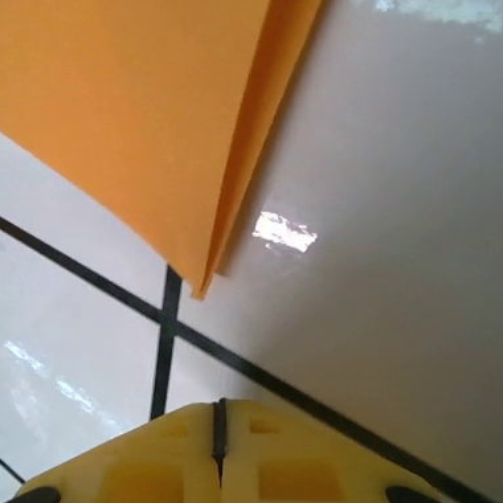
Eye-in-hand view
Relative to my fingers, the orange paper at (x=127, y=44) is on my left.
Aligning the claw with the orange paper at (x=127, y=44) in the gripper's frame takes 0.015 meters left and 0.063 meters up.
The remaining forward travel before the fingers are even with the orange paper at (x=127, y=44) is 0.021 meters.
